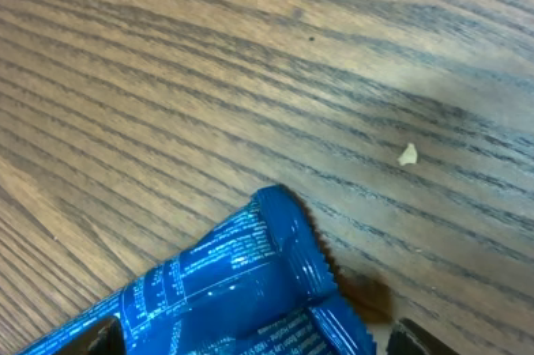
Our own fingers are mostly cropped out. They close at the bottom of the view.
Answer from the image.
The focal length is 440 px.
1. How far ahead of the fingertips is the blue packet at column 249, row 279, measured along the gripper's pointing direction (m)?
The blue packet at column 249, row 279 is 0.03 metres ahead.
